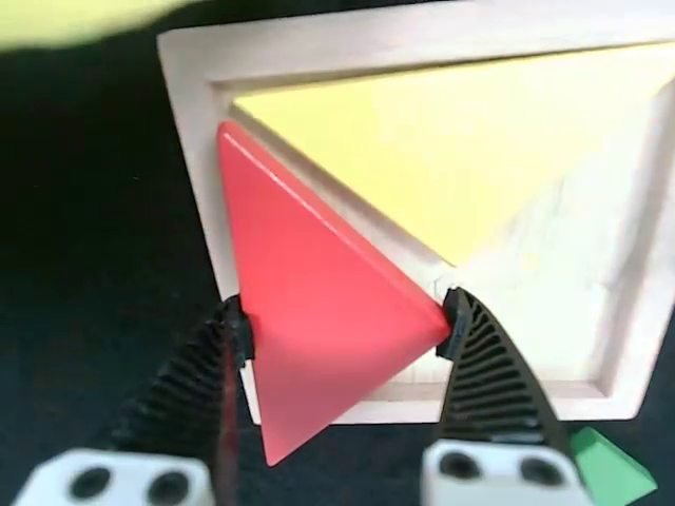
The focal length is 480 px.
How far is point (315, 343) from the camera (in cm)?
12.1
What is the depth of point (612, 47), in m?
0.109
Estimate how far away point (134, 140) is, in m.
0.124
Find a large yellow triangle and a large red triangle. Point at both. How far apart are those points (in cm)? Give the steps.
Large yellow triangle: at (454, 138), depth ≈ 11.6 cm
Large red triangle: at (307, 265), depth ≈ 11.2 cm
Offset in the image plane ≈ 4.6 cm
Depth offset = 11.6 - 11.2 = 0.4 cm
Distance = √(offset in the image plane² + depth offset²) = √(4.6² + 0.4²) = 4.6 cm
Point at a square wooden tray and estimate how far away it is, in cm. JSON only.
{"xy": [191, 127], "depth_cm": 11.8}
